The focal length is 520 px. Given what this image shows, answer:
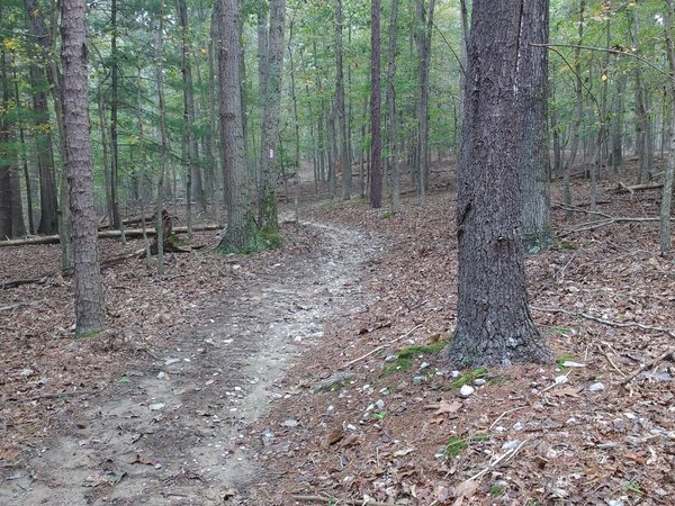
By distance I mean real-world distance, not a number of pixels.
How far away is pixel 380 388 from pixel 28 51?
34.8 feet

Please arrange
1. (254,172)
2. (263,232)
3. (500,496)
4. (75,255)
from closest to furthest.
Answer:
(500,496), (75,255), (263,232), (254,172)

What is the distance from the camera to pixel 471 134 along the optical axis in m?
4.22

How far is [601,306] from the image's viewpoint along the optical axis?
19.2 ft

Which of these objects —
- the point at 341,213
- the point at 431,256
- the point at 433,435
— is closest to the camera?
the point at 433,435

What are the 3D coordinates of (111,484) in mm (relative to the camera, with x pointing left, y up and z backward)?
(1844, -1889, -4184)

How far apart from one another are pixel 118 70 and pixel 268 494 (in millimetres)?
14581

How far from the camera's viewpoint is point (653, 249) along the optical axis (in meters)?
8.00

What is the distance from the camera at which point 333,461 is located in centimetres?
414

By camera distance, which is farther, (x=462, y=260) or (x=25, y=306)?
(x=25, y=306)

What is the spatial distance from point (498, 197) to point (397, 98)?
21499mm

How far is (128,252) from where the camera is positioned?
12668 millimetres

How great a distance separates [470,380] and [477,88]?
7.76 ft

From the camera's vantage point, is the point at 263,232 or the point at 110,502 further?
the point at 263,232

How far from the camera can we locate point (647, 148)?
55.2 feet

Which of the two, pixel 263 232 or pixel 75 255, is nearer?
pixel 75 255

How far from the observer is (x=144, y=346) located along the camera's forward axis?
23.0 ft

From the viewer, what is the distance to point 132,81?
58.0 feet

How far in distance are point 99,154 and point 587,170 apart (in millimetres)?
21889

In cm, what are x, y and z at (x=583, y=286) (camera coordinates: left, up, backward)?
(-316, -43, -676)

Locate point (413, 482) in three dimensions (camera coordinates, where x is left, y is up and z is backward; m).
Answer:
(-0.51, -1.54, -3.48)

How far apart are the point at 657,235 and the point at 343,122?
1807 cm

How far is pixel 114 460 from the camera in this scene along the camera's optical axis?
14.9ft
